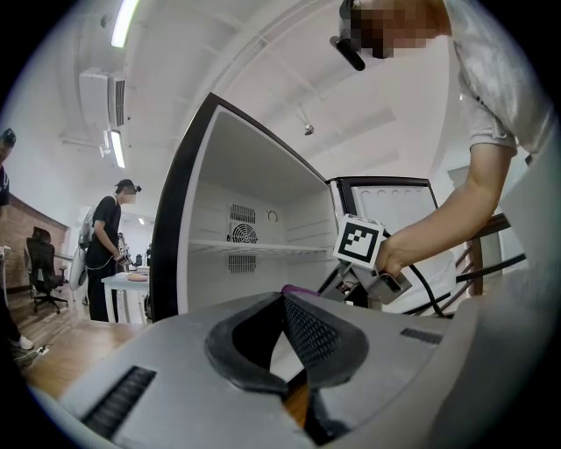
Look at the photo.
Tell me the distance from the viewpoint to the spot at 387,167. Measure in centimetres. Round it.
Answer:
308 cm
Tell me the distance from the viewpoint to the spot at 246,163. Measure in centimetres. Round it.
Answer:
28 cm
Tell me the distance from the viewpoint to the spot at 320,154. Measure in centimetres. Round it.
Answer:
308 cm
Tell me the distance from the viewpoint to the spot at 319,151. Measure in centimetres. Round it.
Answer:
299 cm
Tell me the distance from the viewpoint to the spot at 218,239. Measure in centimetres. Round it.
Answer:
33 cm
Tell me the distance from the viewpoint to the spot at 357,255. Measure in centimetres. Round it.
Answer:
18 cm
